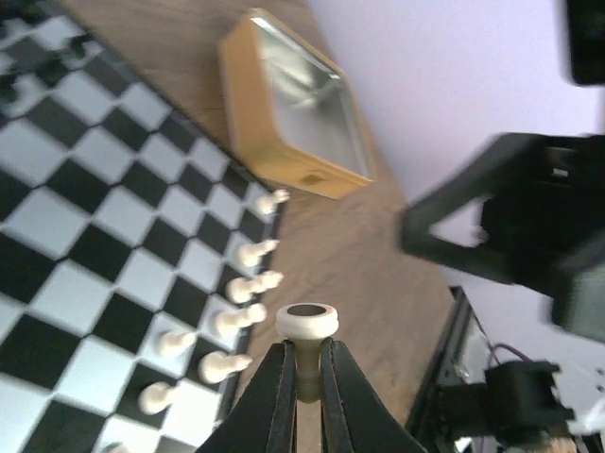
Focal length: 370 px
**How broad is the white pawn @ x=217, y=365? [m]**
About 0.018 m across.

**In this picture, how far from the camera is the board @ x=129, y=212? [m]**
I'd estimate 0.248 m.

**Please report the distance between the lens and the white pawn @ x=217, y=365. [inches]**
I'd say 9.6 in.

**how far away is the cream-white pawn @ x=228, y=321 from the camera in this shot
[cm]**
26.3 cm from the camera.

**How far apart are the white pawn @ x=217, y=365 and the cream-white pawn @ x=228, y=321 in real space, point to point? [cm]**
Roughly 3.1 cm.

